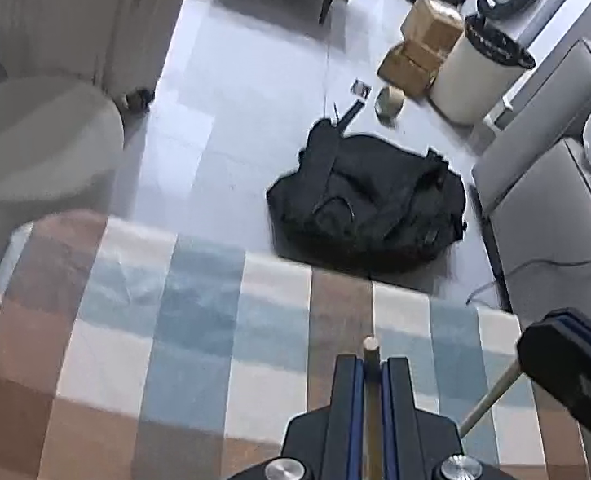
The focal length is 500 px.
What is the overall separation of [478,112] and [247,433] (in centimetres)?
134.2

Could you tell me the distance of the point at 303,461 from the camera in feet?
0.269

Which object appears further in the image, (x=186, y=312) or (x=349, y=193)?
(x=349, y=193)

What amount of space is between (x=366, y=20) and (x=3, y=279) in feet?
5.504

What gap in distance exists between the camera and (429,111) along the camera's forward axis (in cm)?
145.5

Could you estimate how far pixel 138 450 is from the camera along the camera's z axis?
0.313m

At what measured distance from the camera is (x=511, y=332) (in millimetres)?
513

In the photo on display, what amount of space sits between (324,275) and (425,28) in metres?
1.416

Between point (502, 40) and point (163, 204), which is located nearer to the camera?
point (163, 204)

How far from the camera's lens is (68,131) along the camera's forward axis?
26.33 inches

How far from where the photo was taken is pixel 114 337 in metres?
0.357

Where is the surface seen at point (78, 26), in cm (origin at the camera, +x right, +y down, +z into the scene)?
(-36.1, -34.1, 71.1)

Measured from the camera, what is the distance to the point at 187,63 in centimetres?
117.8

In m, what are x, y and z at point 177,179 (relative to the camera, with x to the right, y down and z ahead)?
(-0.228, -0.115, 0.945)

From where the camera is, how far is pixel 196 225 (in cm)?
89.6

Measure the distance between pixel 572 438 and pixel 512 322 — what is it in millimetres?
151

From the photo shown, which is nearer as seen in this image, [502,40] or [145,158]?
[145,158]

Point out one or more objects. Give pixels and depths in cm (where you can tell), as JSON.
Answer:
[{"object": "chopstick", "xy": [370, 347]}, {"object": "checked cloth", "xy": [109, 347], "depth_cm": 35.0}]
